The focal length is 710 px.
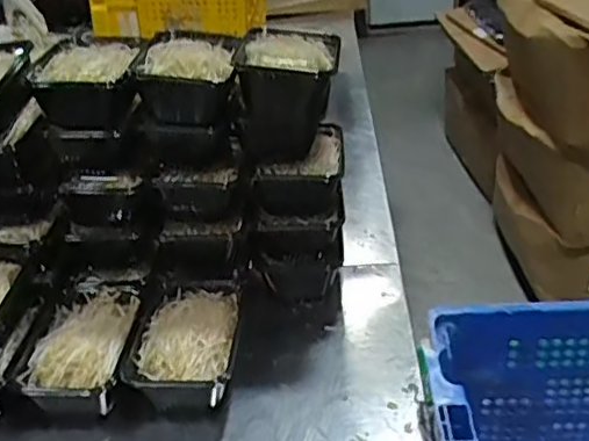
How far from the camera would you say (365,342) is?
0.885 meters

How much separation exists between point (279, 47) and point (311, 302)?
1.094 feet

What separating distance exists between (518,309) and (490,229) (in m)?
1.832

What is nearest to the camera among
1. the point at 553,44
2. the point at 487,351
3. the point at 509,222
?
the point at 487,351

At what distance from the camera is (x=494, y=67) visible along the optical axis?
2300mm

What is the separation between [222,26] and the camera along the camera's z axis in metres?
1.427

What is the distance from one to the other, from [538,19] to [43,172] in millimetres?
1240

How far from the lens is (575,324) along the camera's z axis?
2.651ft

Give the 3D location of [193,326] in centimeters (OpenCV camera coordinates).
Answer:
(-11.8, 12.4, 82.0)

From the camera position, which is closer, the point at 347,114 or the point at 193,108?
the point at 193,108

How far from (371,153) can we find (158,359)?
64.2 cm

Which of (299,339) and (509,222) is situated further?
(509,222)

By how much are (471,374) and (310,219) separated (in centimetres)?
26.9

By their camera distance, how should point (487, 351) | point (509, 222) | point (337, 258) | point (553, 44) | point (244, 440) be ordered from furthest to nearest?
point (509, 222) > point (553, 44) > point (337, 258) > point (487, 351) > point (244, 440)

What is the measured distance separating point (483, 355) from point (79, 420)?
0.473m

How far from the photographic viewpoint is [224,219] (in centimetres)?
89.8

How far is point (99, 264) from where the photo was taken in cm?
91.6

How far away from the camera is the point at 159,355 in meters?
0.794

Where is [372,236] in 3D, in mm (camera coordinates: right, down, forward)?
(118, 24, 1075)

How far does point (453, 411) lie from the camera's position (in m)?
0.686

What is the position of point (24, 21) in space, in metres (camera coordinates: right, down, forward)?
(-0.738, -0.546, 1.914)

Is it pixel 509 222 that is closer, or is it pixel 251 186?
pixel 251 186

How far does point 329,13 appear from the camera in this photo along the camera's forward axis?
1.884 m
